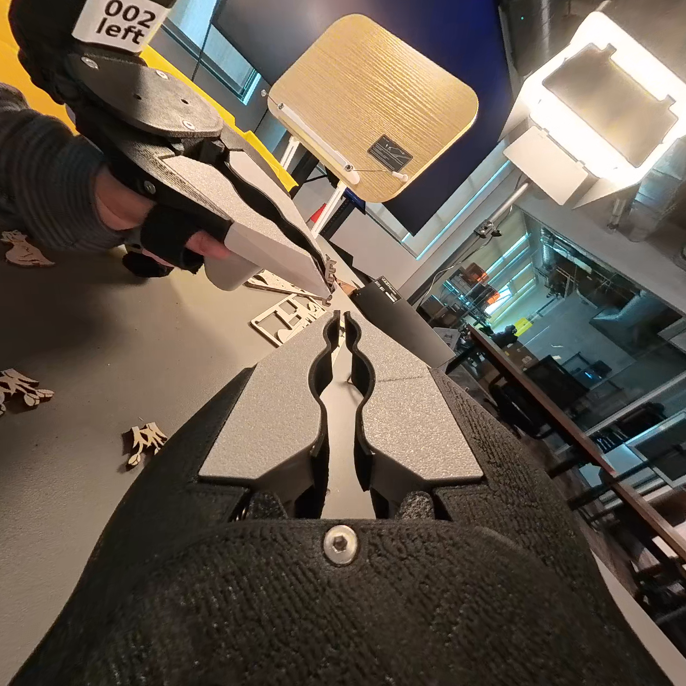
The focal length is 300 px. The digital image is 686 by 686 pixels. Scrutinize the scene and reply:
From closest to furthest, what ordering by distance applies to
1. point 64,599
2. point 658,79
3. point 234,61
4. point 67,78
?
1. point 64,599
2. point 67,78
3. point 658,79
4. point 234,61

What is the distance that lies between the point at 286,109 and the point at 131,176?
1.652ft

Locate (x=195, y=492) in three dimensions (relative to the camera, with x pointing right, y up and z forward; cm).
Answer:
(-3.1, -3.1, 6.3)

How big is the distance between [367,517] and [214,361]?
0.149 m

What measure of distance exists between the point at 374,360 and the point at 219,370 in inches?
5.61

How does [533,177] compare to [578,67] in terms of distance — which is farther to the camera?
[533,177]

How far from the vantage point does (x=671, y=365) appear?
4525 mm

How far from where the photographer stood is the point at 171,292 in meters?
0.229

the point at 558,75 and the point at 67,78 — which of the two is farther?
the point at 558,75

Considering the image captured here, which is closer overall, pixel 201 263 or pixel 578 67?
pixel 201 263

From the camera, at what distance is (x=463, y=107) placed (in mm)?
458

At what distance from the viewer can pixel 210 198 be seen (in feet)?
0.465

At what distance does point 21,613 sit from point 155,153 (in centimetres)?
17.2

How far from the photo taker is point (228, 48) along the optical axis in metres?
2.125

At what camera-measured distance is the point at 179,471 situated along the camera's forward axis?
0.218 ft

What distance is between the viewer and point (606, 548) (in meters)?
3.102

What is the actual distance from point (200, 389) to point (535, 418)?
2978 millimetres

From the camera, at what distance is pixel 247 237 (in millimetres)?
148

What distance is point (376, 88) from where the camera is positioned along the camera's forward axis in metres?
0.500

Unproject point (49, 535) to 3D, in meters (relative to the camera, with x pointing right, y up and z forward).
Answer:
(-0.098, -0.064, 0.099)

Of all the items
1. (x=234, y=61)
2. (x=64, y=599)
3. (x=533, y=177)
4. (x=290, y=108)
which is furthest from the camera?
(x=234, y=61)

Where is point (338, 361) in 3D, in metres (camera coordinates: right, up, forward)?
(-0.007, -0.021, 0.340)

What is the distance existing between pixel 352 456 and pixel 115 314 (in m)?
0.188
